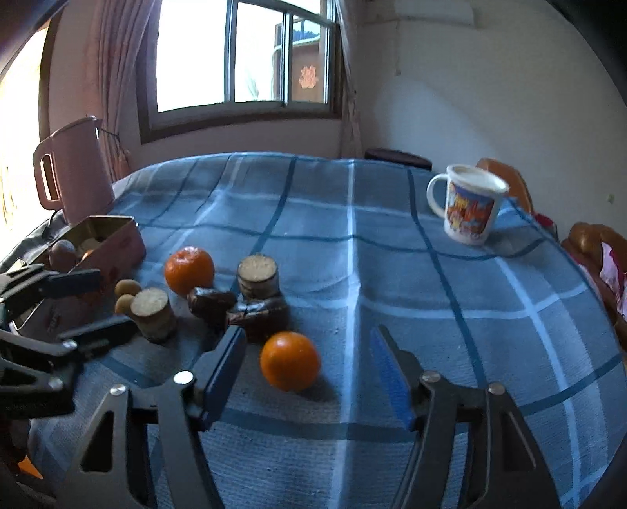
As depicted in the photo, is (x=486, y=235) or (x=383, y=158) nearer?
(x=486, y=235)

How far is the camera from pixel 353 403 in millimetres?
119

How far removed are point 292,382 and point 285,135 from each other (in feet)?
6.160

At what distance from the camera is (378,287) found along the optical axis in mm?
210

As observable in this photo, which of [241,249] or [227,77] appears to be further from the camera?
[227,77]

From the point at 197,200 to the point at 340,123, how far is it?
88.61 inches

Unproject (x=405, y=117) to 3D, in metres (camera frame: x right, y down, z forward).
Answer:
(0.995, -1.510, 1.911)

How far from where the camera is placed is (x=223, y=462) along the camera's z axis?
0.092 metres

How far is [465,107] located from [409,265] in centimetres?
233.8

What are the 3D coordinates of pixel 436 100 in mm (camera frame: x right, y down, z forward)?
(1237, -1590, 1604)

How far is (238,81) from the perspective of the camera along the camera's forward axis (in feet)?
3.969

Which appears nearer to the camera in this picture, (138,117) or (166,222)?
(166,222)

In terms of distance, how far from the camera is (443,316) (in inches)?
7.20

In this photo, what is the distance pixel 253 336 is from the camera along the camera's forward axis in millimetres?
146

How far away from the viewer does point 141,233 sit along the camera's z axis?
11.59 inches

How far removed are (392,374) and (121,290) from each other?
0.729ft

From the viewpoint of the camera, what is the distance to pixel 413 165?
1680mm
